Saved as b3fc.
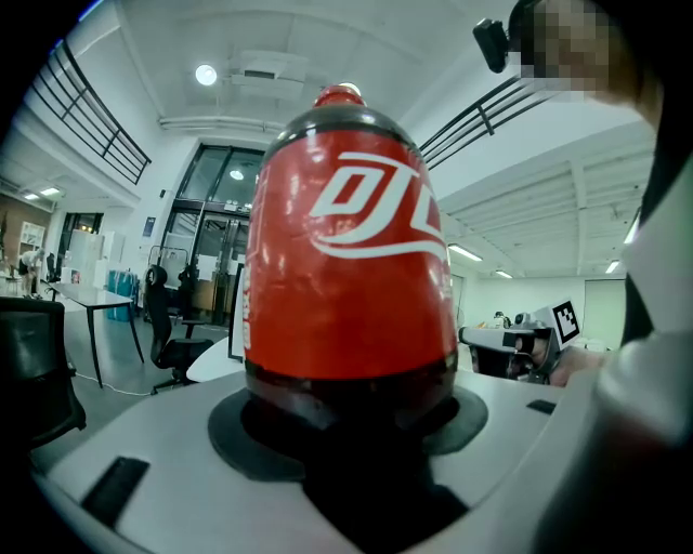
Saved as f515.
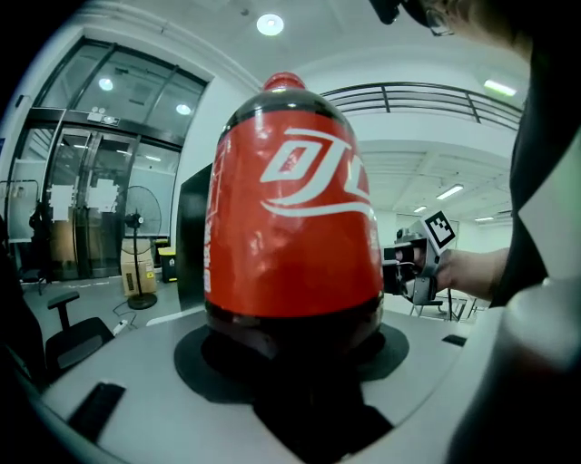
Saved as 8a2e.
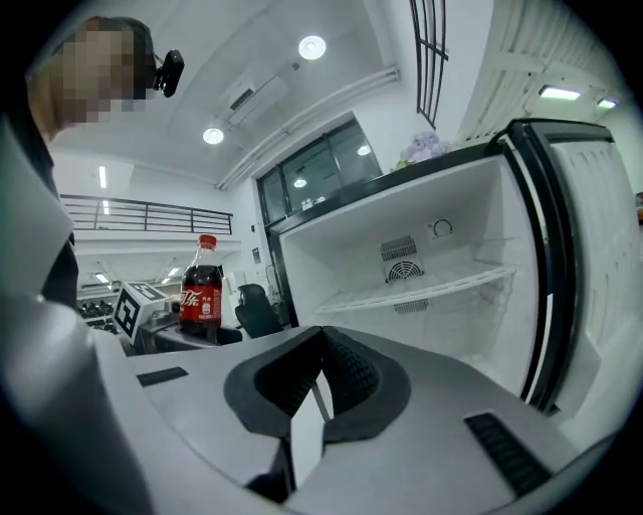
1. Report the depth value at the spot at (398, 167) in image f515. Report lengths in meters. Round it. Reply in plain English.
I'd estimate 2.2 m.
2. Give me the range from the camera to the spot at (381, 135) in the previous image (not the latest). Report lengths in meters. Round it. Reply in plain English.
Around 1.4 m.
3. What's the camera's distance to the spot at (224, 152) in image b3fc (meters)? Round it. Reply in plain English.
Roughly 3.0 m from the viewpoint.
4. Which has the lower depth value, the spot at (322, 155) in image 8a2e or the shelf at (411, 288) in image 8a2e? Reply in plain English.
The shelf at (411, 288) in image 8a2e is closest.
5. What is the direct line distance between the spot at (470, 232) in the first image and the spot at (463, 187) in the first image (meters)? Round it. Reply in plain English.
My estimate is 1.6 m.
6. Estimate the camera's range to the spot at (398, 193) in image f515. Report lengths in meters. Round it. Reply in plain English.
3.2 m, roughly.
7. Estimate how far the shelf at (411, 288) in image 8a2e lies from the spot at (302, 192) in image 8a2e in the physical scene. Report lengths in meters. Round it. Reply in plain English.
roughly 3.9 m
